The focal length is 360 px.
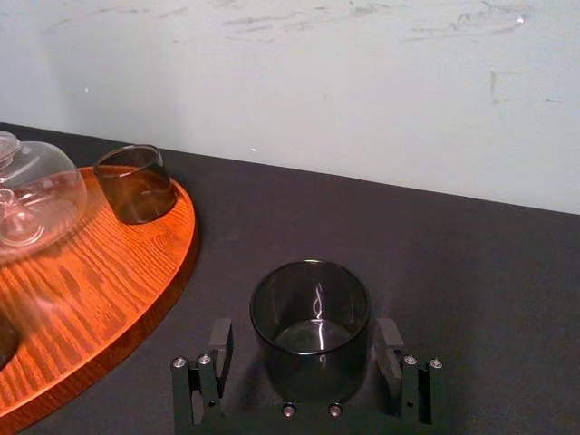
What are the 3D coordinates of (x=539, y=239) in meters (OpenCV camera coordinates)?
(0.208, 0.014, 0.297)

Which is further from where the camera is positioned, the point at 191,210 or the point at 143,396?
the point at 191,210

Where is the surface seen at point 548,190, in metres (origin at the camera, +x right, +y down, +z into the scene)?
(0.239, -0.030, 0.328)

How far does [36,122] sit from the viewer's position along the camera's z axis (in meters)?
0.671

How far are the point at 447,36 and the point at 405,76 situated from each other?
0.150 feet

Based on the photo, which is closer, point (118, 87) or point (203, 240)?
point (203, 240)

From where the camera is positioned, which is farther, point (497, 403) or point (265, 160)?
point (265, 160)

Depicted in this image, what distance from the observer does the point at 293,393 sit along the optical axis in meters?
0.191

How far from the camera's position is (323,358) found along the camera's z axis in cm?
17.9

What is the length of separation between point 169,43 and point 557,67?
1.303ft

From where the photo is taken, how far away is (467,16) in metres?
0.283

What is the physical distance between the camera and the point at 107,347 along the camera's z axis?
23.1 centimetres

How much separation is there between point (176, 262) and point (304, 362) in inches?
7.04

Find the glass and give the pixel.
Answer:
(309, 320)

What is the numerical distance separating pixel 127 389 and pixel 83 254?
16.7 cm

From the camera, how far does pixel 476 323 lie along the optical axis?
240 millimetres

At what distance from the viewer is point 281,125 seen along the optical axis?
0.420 m

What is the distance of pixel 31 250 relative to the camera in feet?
1.075
